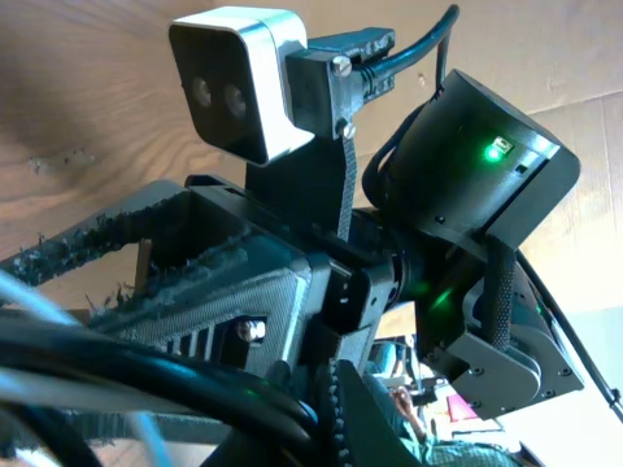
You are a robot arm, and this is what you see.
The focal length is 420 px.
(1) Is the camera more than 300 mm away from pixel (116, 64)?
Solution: Yep.
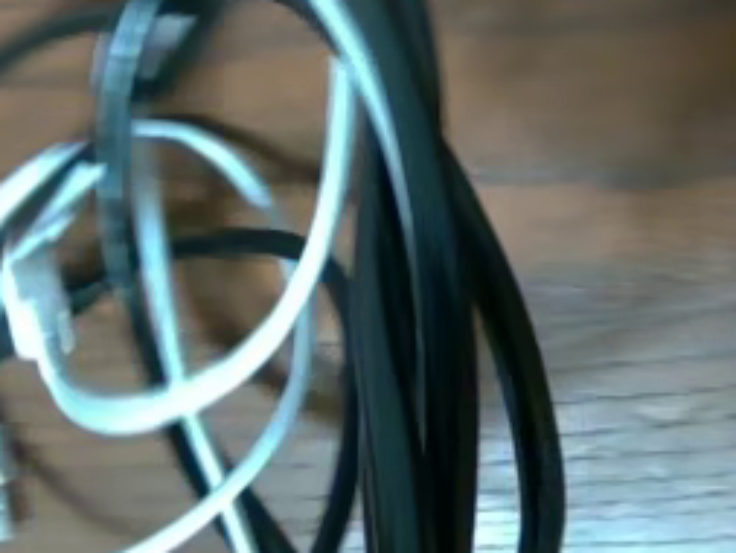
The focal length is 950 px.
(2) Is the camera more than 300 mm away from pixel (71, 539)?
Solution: Nope.
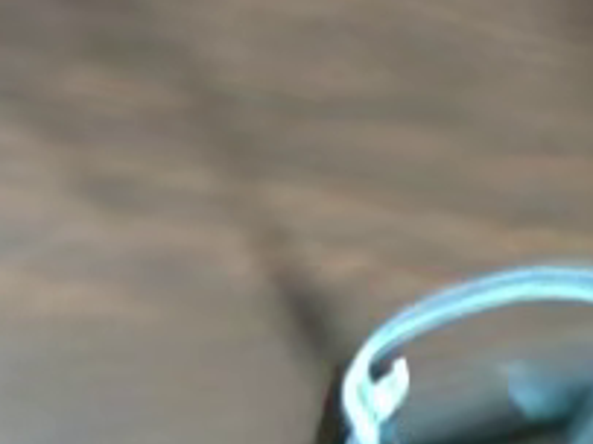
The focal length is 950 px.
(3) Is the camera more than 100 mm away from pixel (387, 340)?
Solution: Yep.
